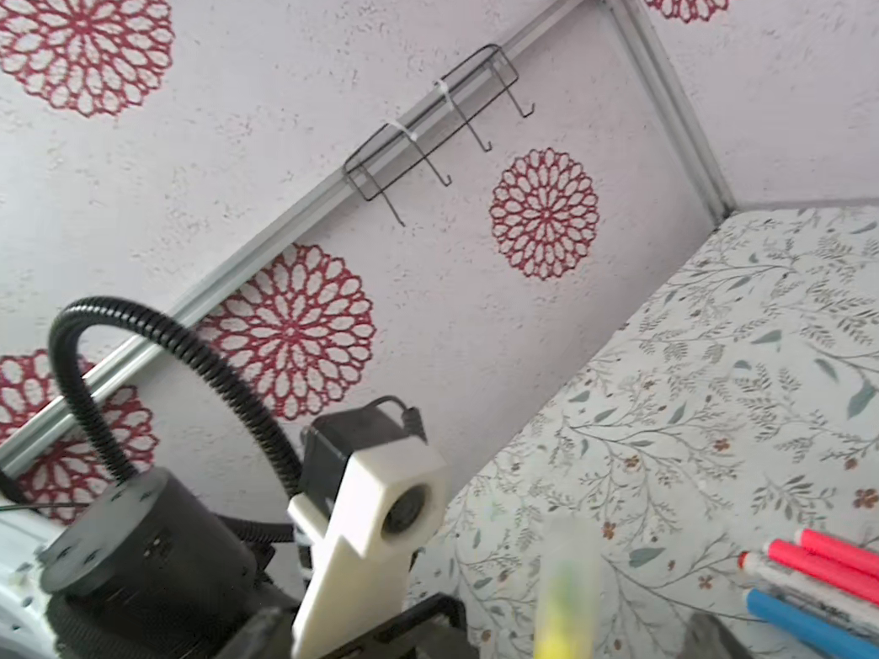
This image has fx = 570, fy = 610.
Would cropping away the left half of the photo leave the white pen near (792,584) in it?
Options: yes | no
yes
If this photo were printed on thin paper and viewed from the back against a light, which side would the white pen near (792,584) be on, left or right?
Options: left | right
left
